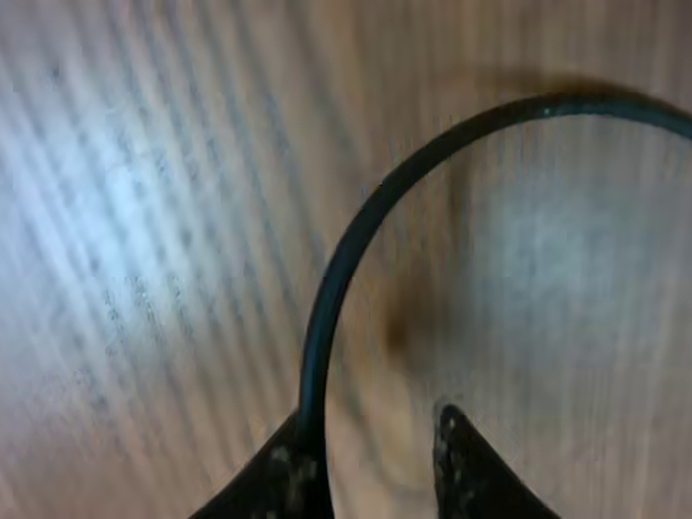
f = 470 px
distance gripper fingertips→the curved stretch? 8.3 cm.
